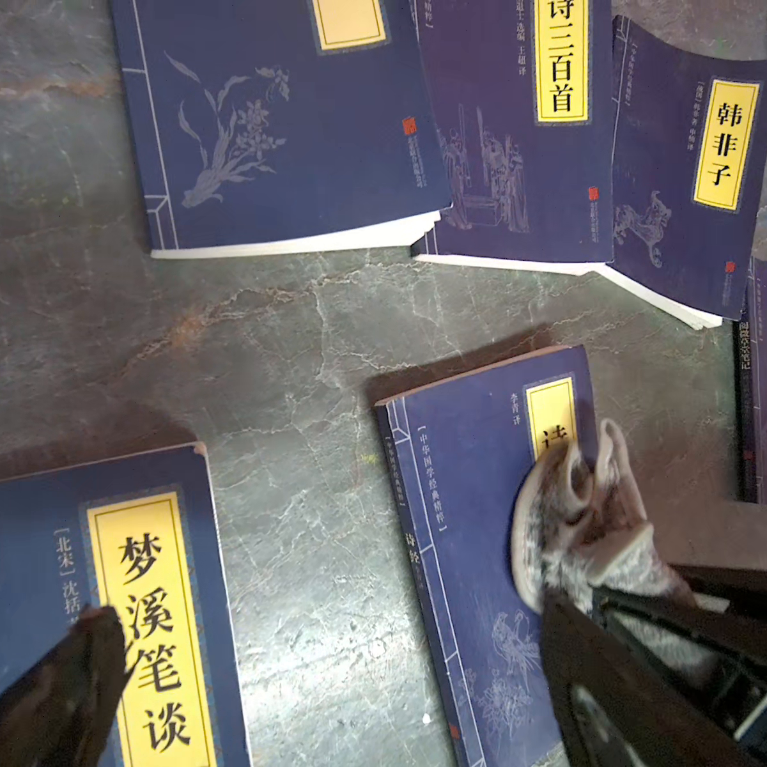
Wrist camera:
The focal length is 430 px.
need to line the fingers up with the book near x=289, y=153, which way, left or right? I'm going with left.
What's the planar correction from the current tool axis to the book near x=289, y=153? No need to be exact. You'd move 2cm to the left and 9cm up.
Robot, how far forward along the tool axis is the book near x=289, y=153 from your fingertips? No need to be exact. 15cm.
